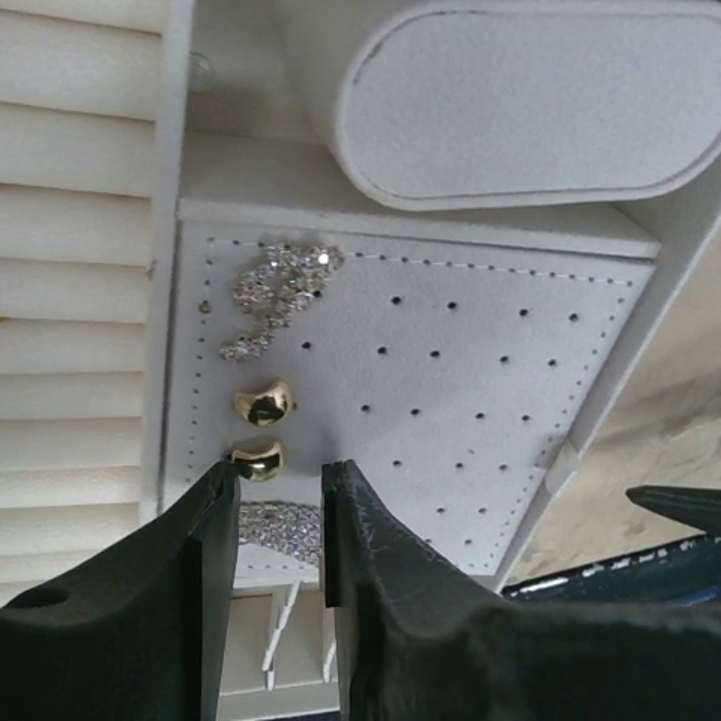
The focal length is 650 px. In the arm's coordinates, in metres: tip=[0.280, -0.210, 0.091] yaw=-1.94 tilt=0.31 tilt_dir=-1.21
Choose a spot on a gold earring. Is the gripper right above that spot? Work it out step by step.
Gold earring: pixel (263, 406)
Going straight down, the gripper lands at: (287, 466)
Offset right in the image ≈ -0.005 m
Offset up in the image ≈ 0.021 m
Image right, in the arm's axes = (cos(yaw), sin(yaw)) = (cos(-1.94), sin(-1.94)) = (-0.361, -0.933)
Image up, in the arm's axes = (-sin(yaw), cos(yaw)) = (0.933, -0.361)
Move = offset right · image right + offset up · image up = -0.005 · (-0.361, -0.933) + 0.021 · (0.933, -0.361) = (0.021, -0.003) m
New position = tip + move = (0.280, -0.210) + (0.021, -0.003) = (0.301, -0.213) m
Distance to move = √(0.021² + (-0.003)²) = 0.021 m
Lined up (within 0.02 m)? 0.021 ≥ 0.02, so no
